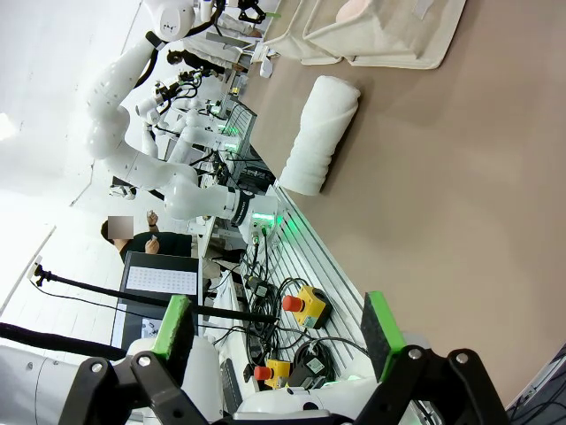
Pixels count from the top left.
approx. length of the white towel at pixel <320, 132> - 21.9 centimeters.
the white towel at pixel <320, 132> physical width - 7.2 centimeters.
